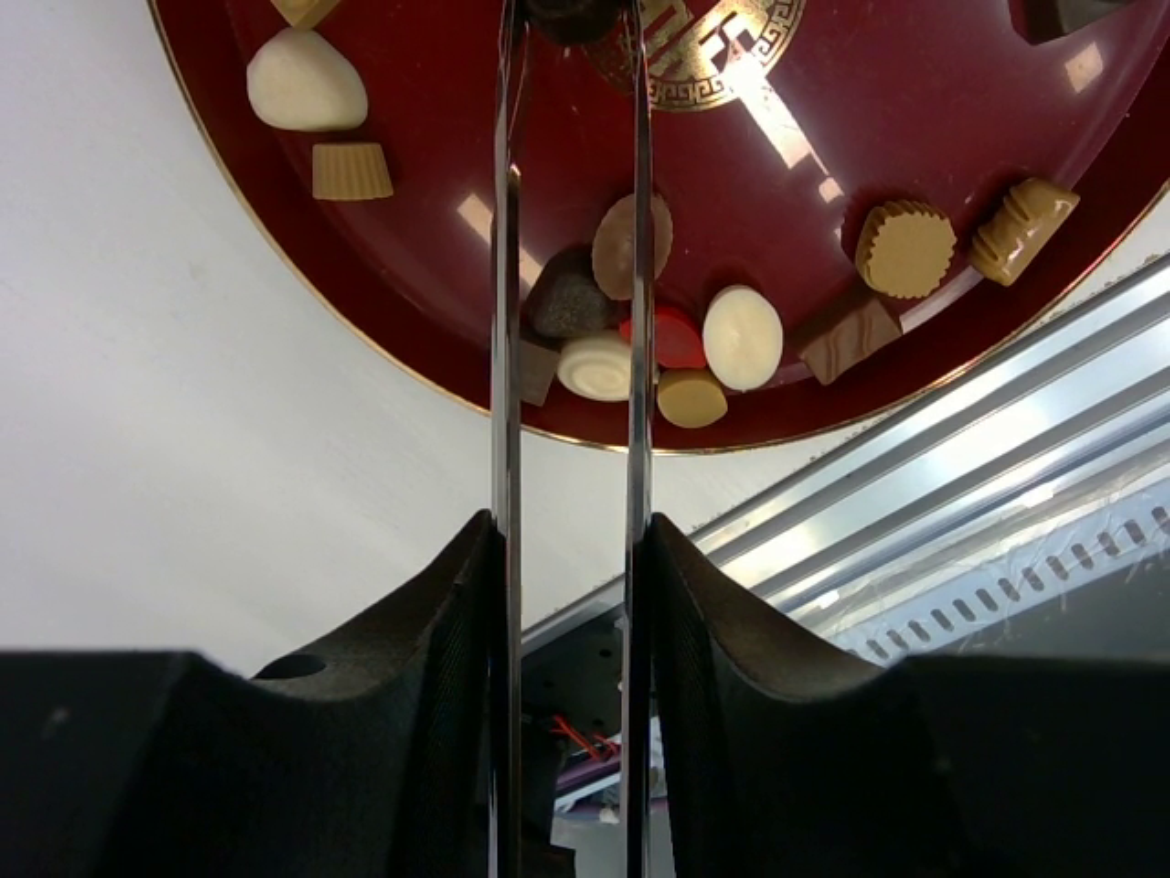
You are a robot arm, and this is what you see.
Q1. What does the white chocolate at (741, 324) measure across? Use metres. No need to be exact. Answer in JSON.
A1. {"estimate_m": 0.03}

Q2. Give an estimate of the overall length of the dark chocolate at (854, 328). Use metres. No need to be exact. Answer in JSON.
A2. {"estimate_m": 0.03}

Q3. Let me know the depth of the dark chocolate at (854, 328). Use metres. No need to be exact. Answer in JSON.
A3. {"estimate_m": 0.25}

